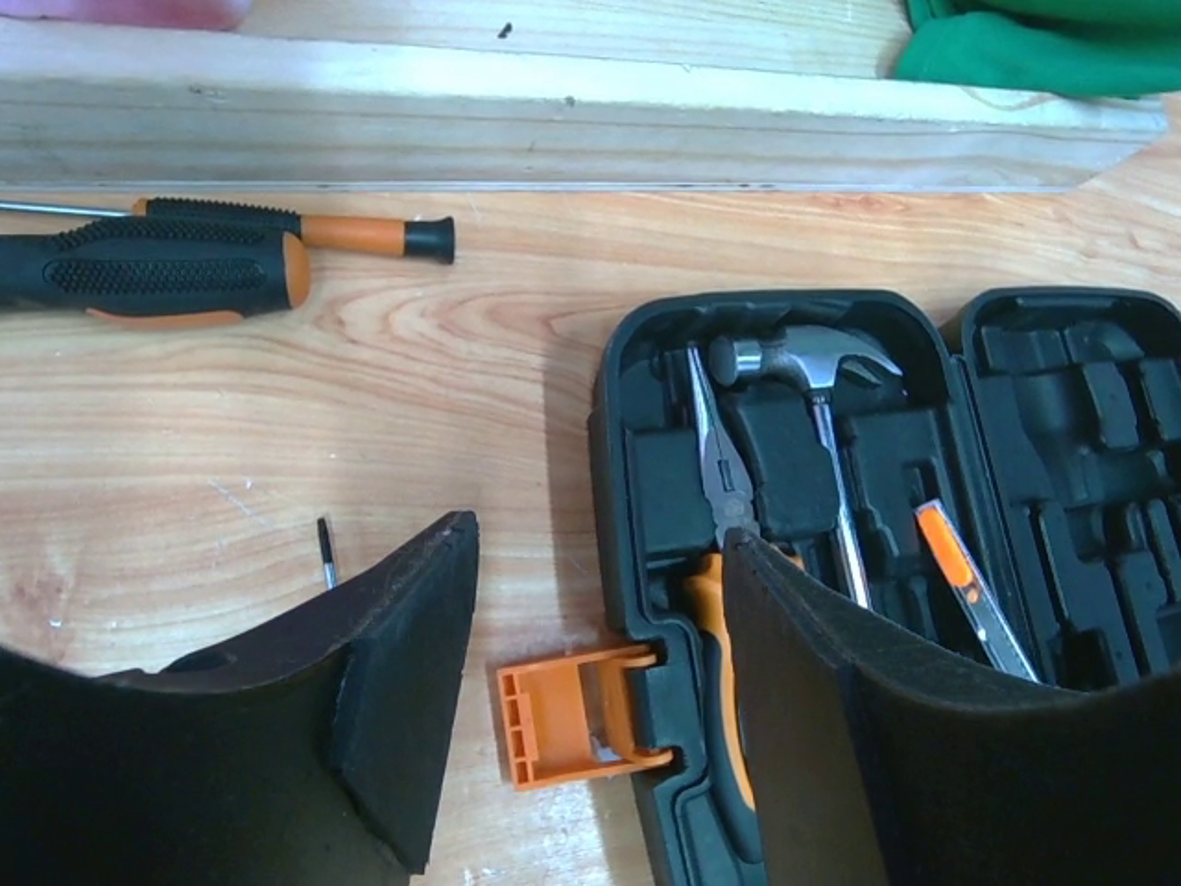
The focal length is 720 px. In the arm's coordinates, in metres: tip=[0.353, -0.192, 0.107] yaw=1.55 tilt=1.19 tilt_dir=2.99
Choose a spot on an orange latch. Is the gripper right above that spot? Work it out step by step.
Orange latch: at (550, 696)
Going straight down, the gripper lands at: (507, 584)
Offset right in the image ≈ 0.015 m
Offset up in the image ≈ -0.034 m
Image right, in the arm's axes = (cos(yaw), sin(yaw)) = (cos(1.55), sin(1.55)) = (0.021, 1.000)
Image up, in the arm's axes = (-sin(yaw), cos(yaw)) = (-1.000, 0.021)
Move = offset right × image right + offset up × image up = 0.015 × (0.021, 1.000) + (-0.034) × (-1.000, 0.021) = (0.034, 0.014) m
New position = tip + move = (0.353, -0.192) + (0.034, 0.014) = (0.387, -0.178) m
Distance to move = √(0.034² + 0.014²) = 0.037 m
Lined up (within 0.02 m)? 0.037 ≥ 0.02, so no
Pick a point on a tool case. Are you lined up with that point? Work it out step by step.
Tool case: at (1030, 414)
Going straight down, the gripper lands at: (507, 584)
Offset right in the image ≈ 0.218 m
Offset up in the image ≈ 0.084 m
Image right, in the arm's axes = (cos(yaw), sin(yaw)) = (cos(1.55), sin(1.55)) = (0.021, 1.000)
Image up, in the arm's axes = (-sin(yaw), cos(yaw)) = (-1.000, 0.021)
Move = offset right × image right + offset up × image up = 0.218 × (0.021, 1.000) + 0.084 × (-1.000, 0.021) = (-0.079, 0.220) m
New position = tip + move = (0.353, -0.192) + (-0.079, 0.220) = (0.274, 0.028) m
Distance to move = √((-0.079)² + 0.220²) = 0.234 m
Lined up (within 0.02 m)? 0.234 ≥ 0.02, so no
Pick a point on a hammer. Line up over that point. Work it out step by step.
Hammer: at (805, 355)
Going straight down, the gripper lands at: (507, 584)
Offset right in the image ≈ 0.096 m
Offset up in the image ≈ 0.084 m
Image right, in the arm's axes = (cos(yaw), sin(yaw)) = (cos(1.55), sin(1.55)) = (0.021, 1.000)
Image up, in the arm's axes = (-sin(yaw), cos(yaw)) = (-1.000, 0.021)
Move = offset right × image right + offset up × image up = 0.096 × (0.021, 1.000) + 0.084 × (-1.000, 0.021) = (-0.082, 0.098) m
New position = tip + move = (0.353, -0.192) + (-0.082, 0.098) = (0.271, -0.094) m
Distance to move = √((-0.082)² + 0.098²) = 0.128 m
Lined up before moving (within 0.02 m)? 0.128 ≥ 0.02, so no
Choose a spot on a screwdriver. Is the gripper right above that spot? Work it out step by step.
Screwdriver: at (141, 272)
Going straight down, the gripper lands at: (507, 584)
Offset right in the image ≈ -0.112 m
Offset up in the image ≈ 0.072 m
Image right, in the arm's axes = (cos(yaw), sin(yaw)) = (cos(1.55), sin(1.55)) = (0.021, 1.000)
Image up, in the arm's axes = (-sin(yaw), cos(yaw)) = (-1.000, 0.021)
Move = offset right × image right + offset up × image up = -0.112 × (0.021, 1.000) + 0.072 × (-1.000, 0.021) = (-0.074, -0.110) m
New position = tip + move = (0.353, -0.192) + (-0.074, -0.110) = (0.279, -0.302) m
Distance to move = √((-0.074)² + (-0.110)²) = 0.133 m
Lined up (within 0.02 m)? 0.133 ≥ 0.02, so no
